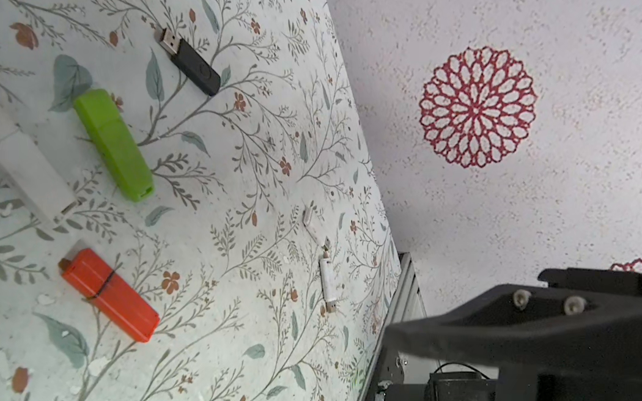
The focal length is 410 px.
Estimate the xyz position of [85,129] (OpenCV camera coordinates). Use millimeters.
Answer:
(-118, -32, 216)

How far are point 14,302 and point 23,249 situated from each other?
0.021 metres

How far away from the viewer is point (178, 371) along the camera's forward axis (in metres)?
0.232

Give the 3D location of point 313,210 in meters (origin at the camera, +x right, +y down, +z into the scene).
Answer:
(-0.008, 0.011, 0.418)

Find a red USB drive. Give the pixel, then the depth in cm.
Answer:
(109, 296), 20.3 cm

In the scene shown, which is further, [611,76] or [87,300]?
[611,76]

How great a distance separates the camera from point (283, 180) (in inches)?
14.79

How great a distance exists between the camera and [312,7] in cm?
50.0

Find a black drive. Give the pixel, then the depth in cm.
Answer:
(192, 66), 29.1 cm

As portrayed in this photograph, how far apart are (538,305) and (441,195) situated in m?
0.598

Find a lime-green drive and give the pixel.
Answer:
(114, 145)

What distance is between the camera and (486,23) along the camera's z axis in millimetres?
609

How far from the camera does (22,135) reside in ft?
0.616

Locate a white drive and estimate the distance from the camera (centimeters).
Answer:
(15, 154), 18.3 centimeters

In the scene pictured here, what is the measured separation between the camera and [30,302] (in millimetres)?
177

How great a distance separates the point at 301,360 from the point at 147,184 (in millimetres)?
192

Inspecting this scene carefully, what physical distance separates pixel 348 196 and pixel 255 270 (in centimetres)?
21.5

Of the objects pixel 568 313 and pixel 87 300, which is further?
pixel 87 300

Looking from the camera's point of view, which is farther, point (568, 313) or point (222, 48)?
point (222, 48)

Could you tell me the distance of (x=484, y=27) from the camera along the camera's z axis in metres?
0.611

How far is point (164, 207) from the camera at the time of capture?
249 mm
